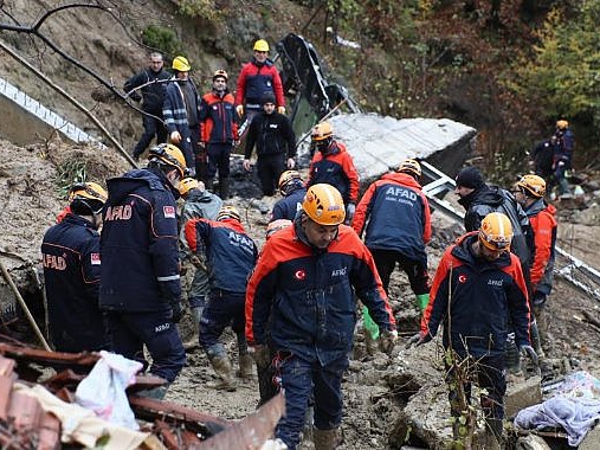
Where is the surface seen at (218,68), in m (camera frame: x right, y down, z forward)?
(-1.52, -2.93, 17.72)

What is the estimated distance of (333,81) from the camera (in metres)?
18.4

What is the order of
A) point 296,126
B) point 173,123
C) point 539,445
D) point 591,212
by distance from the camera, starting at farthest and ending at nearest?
point 591,212 → point 296,126 → point 173,123 → point 539,445

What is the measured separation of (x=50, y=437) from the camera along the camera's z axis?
3.70 metres

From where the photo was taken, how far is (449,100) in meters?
23.0

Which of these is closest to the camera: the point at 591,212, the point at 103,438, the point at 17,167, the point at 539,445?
the point at 103,438

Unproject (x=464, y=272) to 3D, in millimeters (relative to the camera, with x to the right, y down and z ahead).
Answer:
(1196, 348, 6885)

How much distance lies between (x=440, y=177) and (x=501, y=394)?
686 centimetres

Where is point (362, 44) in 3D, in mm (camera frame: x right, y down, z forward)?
(1439, -4139, 21751)

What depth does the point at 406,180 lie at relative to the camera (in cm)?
879

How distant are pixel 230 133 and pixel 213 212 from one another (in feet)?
13.1

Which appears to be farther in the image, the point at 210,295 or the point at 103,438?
the point at 210,295

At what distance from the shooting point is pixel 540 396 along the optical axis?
8204 millimetres

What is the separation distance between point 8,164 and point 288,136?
12.3ft

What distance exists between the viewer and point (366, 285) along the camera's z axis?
6390 millimetres

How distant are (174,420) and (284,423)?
65.7 inches

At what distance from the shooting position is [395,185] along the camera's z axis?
869 cm

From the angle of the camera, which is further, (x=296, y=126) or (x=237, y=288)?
(x=296, y=126)

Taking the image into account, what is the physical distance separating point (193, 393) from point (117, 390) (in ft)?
12.8

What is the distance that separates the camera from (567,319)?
37.9 feet

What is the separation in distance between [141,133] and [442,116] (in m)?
9.17

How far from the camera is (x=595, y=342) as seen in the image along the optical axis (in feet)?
36.7

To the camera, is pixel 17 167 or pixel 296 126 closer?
pixel 17 167
